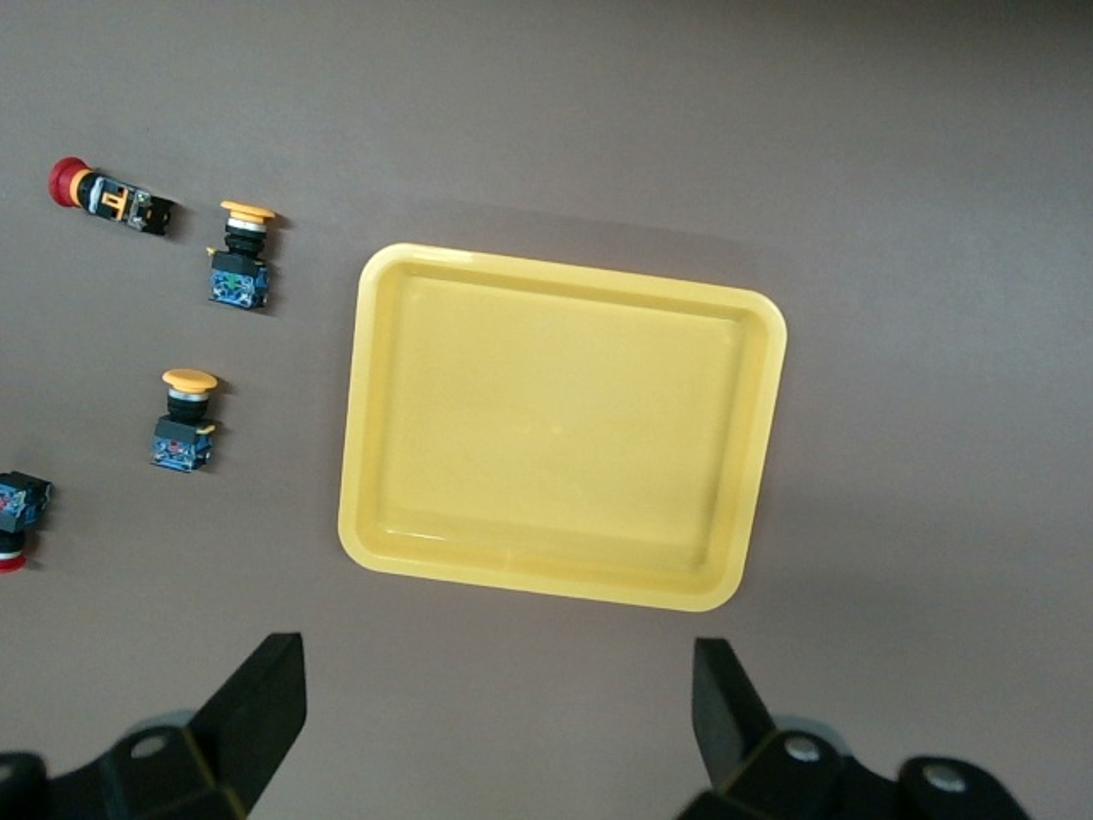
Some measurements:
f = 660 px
Operator: In this image, is the yellow tray located at x=559, y=422 narrower than 80 centimeters? Reply YES or NO.
Robot: YES
